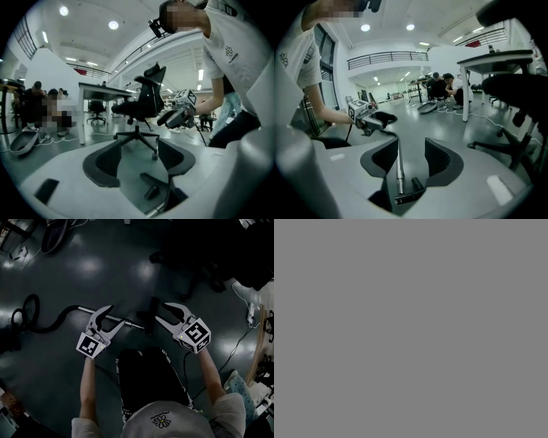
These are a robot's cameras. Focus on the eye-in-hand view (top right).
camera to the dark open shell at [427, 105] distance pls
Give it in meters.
Approximately 1.483 m.
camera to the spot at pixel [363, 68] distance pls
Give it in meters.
Approximately 3.242 m.
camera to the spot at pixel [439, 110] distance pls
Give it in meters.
Approximately 1.251 m.
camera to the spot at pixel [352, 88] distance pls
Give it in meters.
Approximately 3.594 m.
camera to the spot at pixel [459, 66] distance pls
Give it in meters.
Approximately 2.715 m.
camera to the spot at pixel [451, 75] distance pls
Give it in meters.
Approximately 1.077 m.
